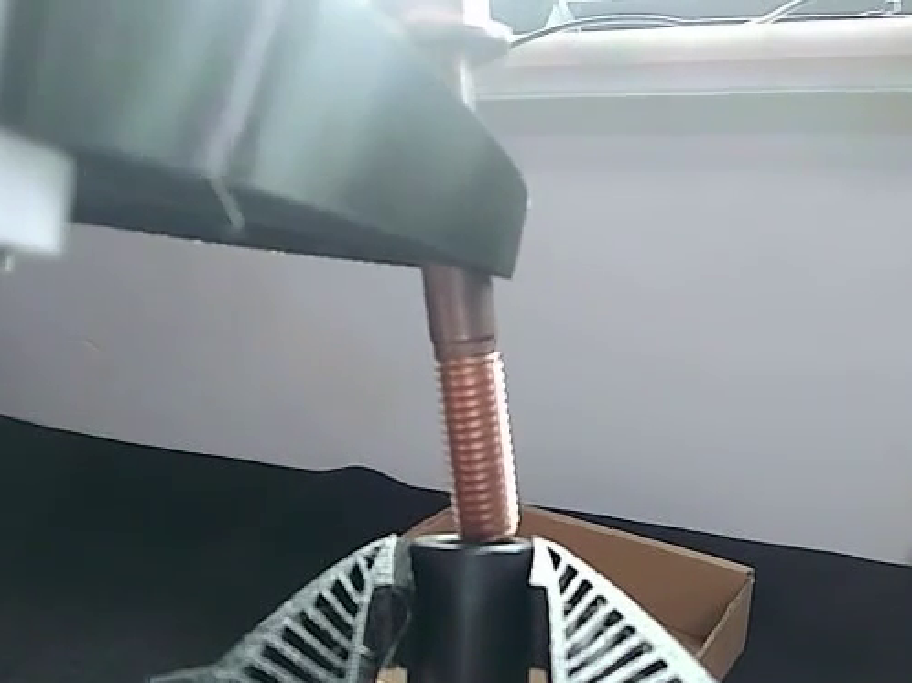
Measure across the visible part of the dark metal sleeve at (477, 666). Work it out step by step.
True span ≈ 1.9 cm
Opposite edges: (406, 664), (527, 669)
Apparent span = √((527 - 406)² + (669 - 664)²) = 121 px
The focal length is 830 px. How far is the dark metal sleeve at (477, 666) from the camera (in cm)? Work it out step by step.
Depth = focal length × true span / apparent span = 830 × 1.9 / 121 = 13.0 cm
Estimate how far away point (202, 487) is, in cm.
58.0
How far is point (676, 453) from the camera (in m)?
0.496
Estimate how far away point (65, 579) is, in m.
0.468
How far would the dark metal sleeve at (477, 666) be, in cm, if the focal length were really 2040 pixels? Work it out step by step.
Depth = focal length × true span / apparent span = 2040 × 1.9 / 121 = 32.0 cm
